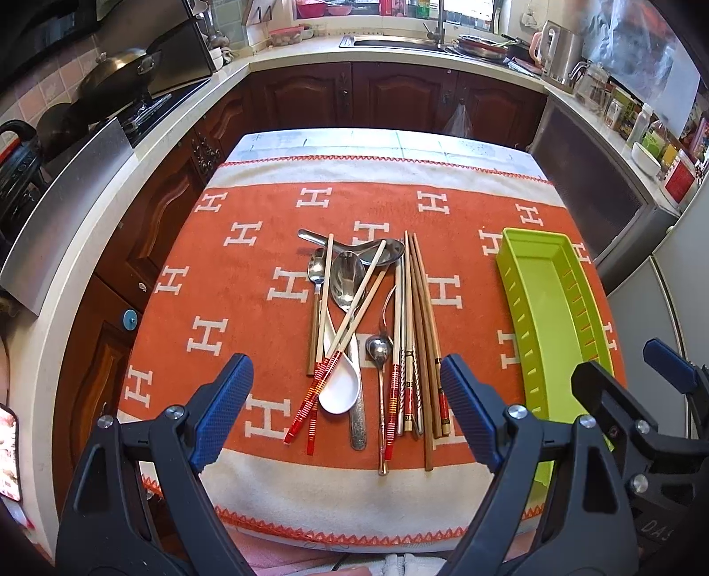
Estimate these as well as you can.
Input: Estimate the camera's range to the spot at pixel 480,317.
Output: approx. 0.281 m
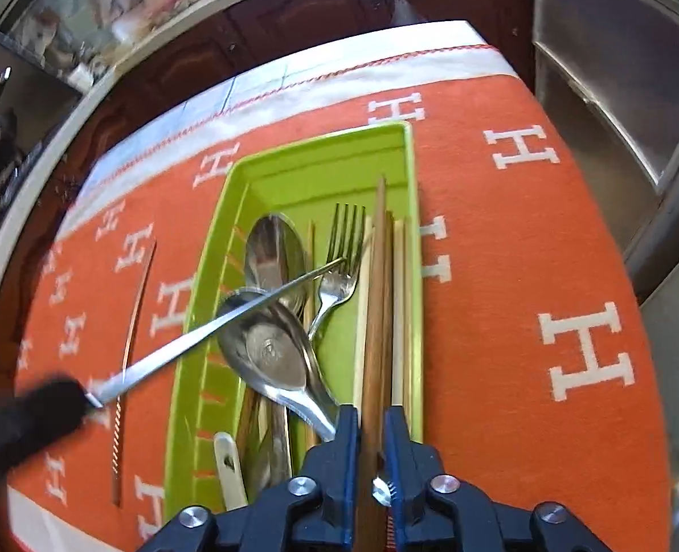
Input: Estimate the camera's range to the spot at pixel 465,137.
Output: approx. 0.233 m
